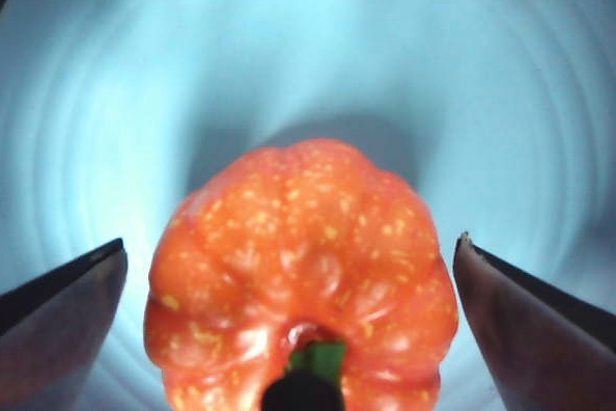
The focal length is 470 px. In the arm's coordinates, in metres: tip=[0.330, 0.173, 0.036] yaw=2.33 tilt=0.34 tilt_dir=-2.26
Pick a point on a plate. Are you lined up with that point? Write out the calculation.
Plate: at (165, 45)
Going straight down, the gripper lands at: (292, 250)
Offset right in the picture ≈ -0.042 m
Offset up in the picture ≈ 0.062 m
Picture right, in the arm's axes = (cos(yaw), sin(yaw)) = (cos(2.33), sin(2.33)) = (-0.688, 0.725)
Picture up, in the arm's axes = (-sin(yaw), cos(yaw)) = (-0.725, -0.688)
Move = offset right · picture right + offset up · picture up = -0.042 · (-0.688, 0.725) + 0.062 · (-0.725, -0.688) = (-0.016, -0.073) m
New position = tip + move = (0.330, 0.173) + (-0.016, -0.073) = (0.314, 0.100) m
Length of the move = √((-0.016)² + (-0.073)²) = 0.075 m
Lined up (within 0.02 m)? 0.075 ≥ 0.02, so no
